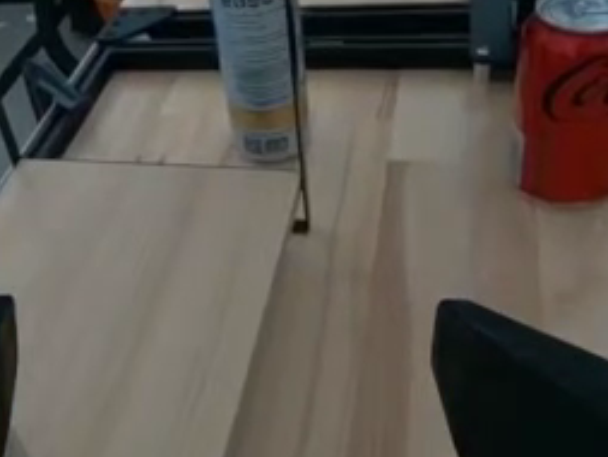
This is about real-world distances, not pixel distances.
Please give distance of point (539, 272) from point (539, 42). Tell me briefly. Answer: I get 5.1 in.
Point (539, 42) is how far from the camera? Tell me briefly. Answer: About 17.6 in.
How much distance lies between point (54, 37) and point (70, 342), point to point? Tell me briefly. Answer: 85.1 in
What's the z-distance of point (68, 275) from the camera? Tell me briefly. Answer: Roughly 16.9 in.
How far away does point (54, 37) sit from the point where this was shot? Tell me briefly. Answer: That's 92.2 in.
Quick one: point (421, 388) nearer the lens than point (587, 171)? Answer yes or no. Answer: Yes
How far back from the lens is point (70, 342)? Tell me briefly. Answer: Roughly 15.4 in from the viewpoint.
